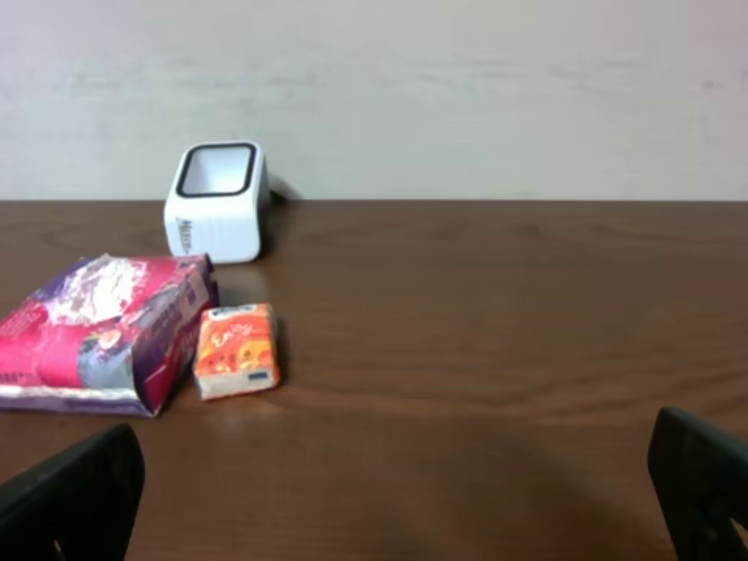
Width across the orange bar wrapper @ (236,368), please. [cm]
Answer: 5.1 cm
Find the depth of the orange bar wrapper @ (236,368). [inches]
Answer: 12.7 in
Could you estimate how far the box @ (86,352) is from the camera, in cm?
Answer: 29.8 cm
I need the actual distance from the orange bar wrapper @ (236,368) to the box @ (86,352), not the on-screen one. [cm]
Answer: 8.7 cm
